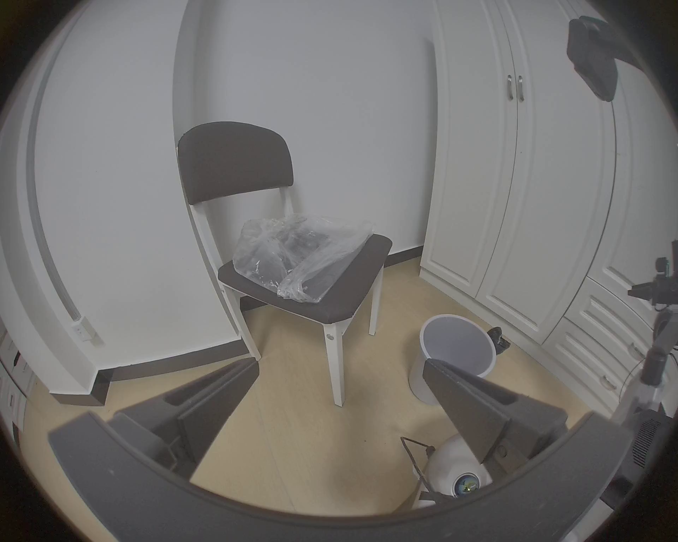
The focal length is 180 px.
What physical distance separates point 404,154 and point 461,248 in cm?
62.2

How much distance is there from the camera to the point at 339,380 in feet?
1.36

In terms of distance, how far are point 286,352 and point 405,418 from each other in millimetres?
506

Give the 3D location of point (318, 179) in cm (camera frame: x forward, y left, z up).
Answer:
(78.7, 9.1, 42.3)

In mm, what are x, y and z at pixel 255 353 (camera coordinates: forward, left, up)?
(638, 323, -319)

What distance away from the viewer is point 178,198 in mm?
379

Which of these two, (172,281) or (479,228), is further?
(479,228)

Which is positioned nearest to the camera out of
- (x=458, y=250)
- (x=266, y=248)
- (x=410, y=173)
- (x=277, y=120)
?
(x=266, y=248)

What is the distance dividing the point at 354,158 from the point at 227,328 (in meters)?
0.94

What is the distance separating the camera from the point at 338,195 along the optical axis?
0.87m

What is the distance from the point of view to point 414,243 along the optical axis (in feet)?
4.24

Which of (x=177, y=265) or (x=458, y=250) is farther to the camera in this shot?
(x=458, y=250)

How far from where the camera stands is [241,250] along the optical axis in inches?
14.66

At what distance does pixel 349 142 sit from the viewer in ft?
2.49

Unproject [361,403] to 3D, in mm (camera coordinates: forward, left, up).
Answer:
(518, -75, -434)

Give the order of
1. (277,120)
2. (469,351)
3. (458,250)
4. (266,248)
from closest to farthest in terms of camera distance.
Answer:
(266,248) → (469,351) → (277,120) → (458,250)

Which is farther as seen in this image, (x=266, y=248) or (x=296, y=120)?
(x=296, y=120)

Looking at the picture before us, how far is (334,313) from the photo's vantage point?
0.29 metres

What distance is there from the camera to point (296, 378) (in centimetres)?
59.9

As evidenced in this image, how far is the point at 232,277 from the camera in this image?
1.276ft

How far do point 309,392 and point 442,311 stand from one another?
0.74m

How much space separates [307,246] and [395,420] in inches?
23.03

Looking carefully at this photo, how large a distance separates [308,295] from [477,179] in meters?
0.86
